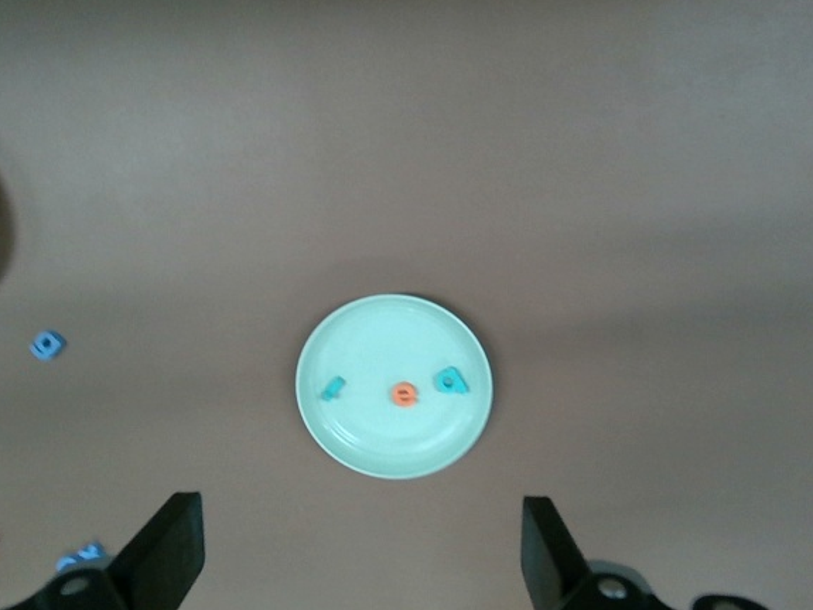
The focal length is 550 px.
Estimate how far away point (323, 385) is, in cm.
57.5
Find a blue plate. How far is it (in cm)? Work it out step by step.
Position in the image: (392, 370)
Opposite edges: (296, 387), (491, 387)
Apparent span = 491 - 296 = 195 px
Real span ≈ 19.9 cm
Distance from the camera = focal length × real span / apparent span = 550 × 19.9 / 195 = 56.1 cm
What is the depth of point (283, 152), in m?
0.53
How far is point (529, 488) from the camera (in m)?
0.60
